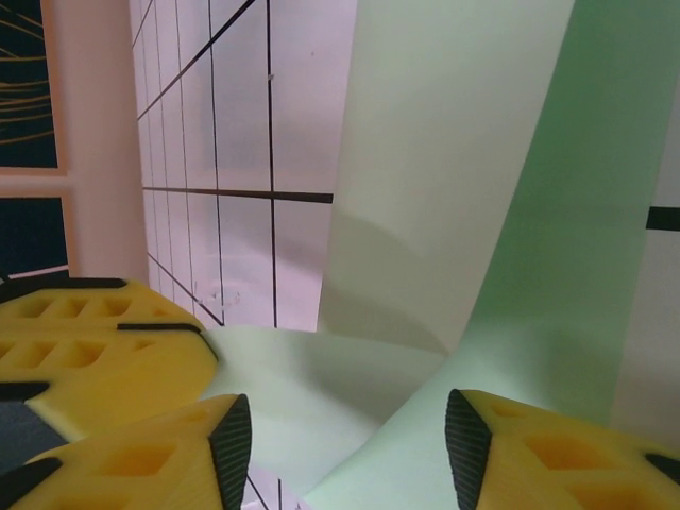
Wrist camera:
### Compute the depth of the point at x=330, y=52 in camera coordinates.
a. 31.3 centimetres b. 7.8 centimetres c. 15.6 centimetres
c. 15.6 centimetres

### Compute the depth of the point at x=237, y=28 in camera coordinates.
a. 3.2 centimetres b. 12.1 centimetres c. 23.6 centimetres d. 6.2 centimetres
c. 23.6 centimetres

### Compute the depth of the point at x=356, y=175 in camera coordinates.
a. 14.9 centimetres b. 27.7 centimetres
a. 14.9 centimetres

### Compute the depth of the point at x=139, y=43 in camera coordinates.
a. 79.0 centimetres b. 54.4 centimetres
b. 54.4 centimetres

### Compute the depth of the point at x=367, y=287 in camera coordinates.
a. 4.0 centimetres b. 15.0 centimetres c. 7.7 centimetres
b. 15.0 centimetres

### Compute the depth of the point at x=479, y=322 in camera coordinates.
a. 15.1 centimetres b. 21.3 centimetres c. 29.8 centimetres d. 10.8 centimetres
d. 10.8 centimetres

